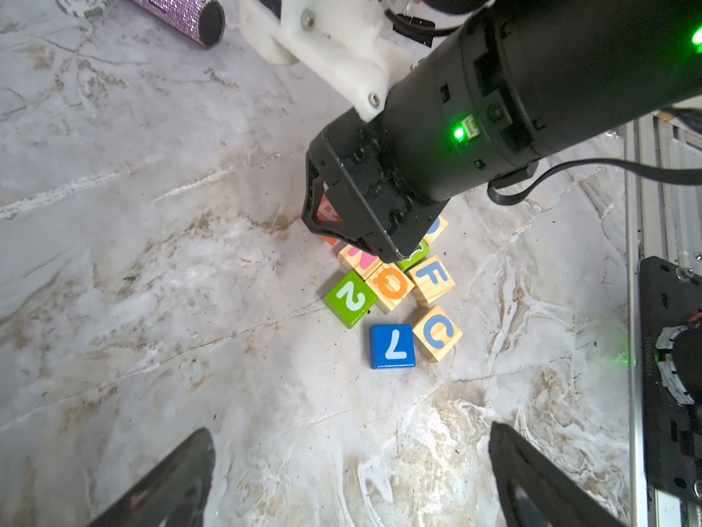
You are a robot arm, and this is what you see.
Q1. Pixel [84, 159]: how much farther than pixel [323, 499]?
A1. 2.0 inches

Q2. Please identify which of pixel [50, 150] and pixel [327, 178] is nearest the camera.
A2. Pixel [327, 178]

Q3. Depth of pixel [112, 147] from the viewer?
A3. 9.6 inches

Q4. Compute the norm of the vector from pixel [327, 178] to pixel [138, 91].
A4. 9.6 inches

